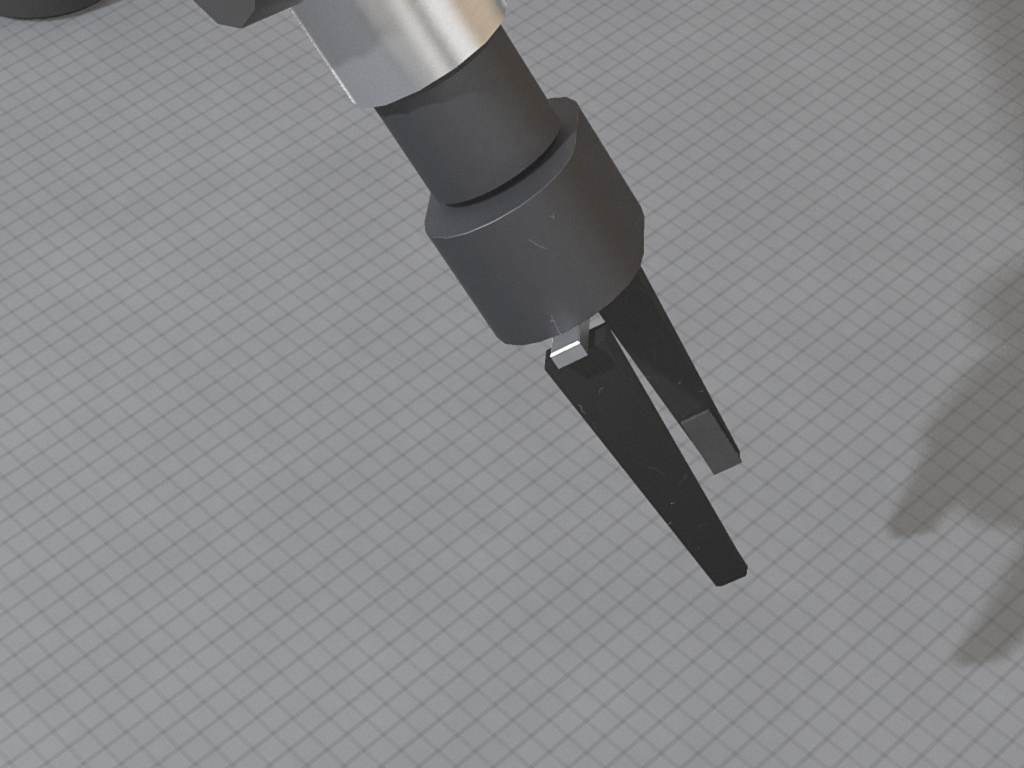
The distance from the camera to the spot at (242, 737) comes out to 77 centimeters.
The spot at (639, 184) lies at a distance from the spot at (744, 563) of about 32 centimeters.
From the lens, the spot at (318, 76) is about 103 centimeters away.
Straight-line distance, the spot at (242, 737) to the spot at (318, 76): 39 centimeters.
